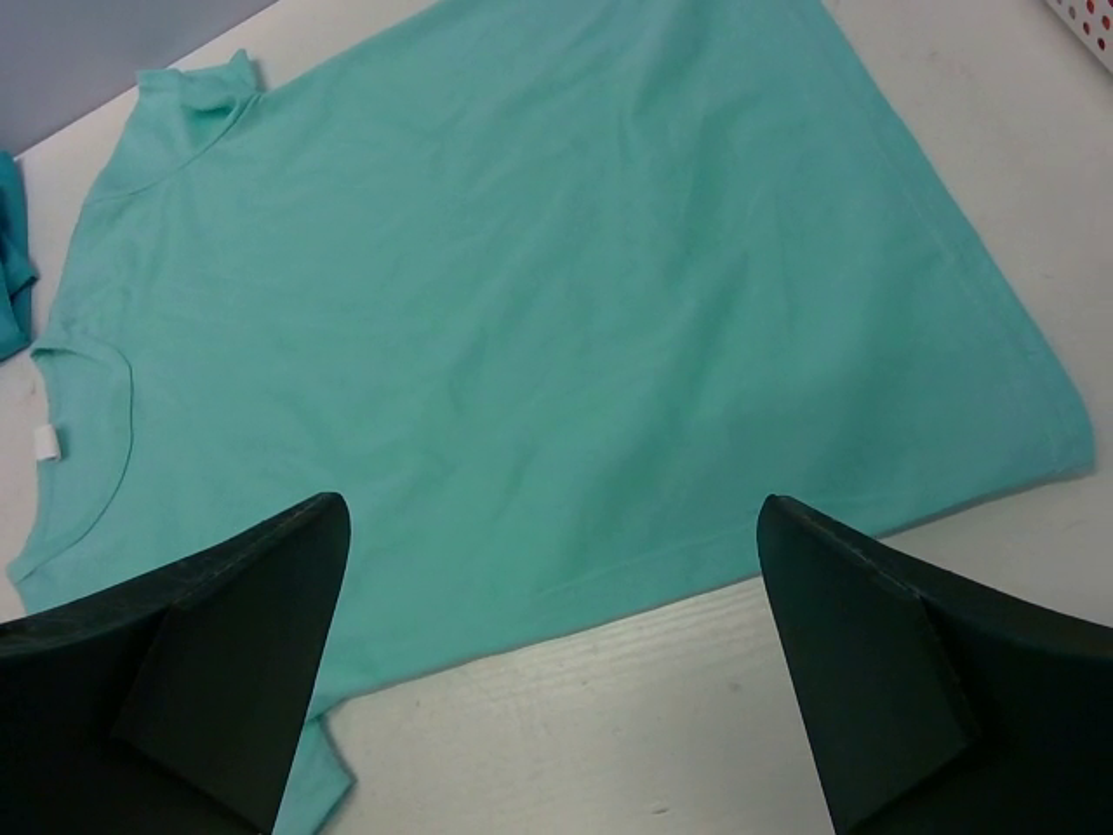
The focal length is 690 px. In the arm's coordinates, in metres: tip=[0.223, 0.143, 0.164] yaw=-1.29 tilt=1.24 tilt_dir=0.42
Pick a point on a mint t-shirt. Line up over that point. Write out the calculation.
Mint t-shirt: pixel (559, 282)
Going straight down, the gripper lands at: (691, 578)
Gap right in the picture ~ -0.061 m
Gap up in the picture ~ 0.159 m
Picture right, in the arm's axes = (cos(yaw), sin(yaw)) = (cos(-1.29), sin(-1.29)) = (0.277, -0.961)
Picture up, in the arm's axes = (-sin(yaw), cos(yaw)) = (0.961, 0.277)
Move = gap right * picture right + gap up * picture up = -0.061 * (0.277, -0.961) + 0.159 * (0.961, 0.277) = (0.136, 0.103) m
New position = tip + move = (0.223, 0.143) + (0.136, 0.103) = (0.359, 0.246) m
Distance to move = sqrt(0.136**2 + 0.103**2) = 0.171 m
Lined up already (within 0.02 m)? 0.171 >= 0.02, so no
